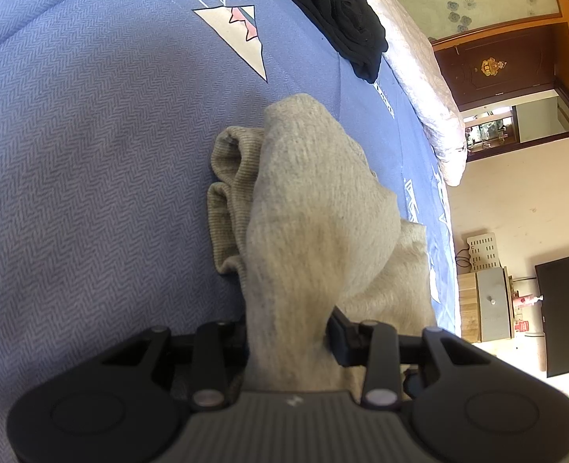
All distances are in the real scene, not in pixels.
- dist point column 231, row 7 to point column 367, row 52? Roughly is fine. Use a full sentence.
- The distance separating point column 231, row 7 and point column 367, row 52 is roughly 31 centimeters.
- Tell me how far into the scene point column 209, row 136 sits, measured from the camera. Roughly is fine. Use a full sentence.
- The distance from the camera to point column 209, row 136 is 16 centimeters.
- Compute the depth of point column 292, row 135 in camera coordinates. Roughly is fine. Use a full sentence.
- The distance from the camera to point column 292, row 135 is 14 centimeters.
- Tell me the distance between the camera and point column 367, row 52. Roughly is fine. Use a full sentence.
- The image puts point column 367, row 52 at a depth of 43 centimeters.
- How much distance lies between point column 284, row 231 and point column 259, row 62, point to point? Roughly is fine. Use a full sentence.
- The real-world distance between point column 284, row 231 and point column 259, row 62 is approximately 19 centimeters.
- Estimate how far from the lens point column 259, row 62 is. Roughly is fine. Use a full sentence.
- The depth of point column 259, row 62 is 23 centimeters.
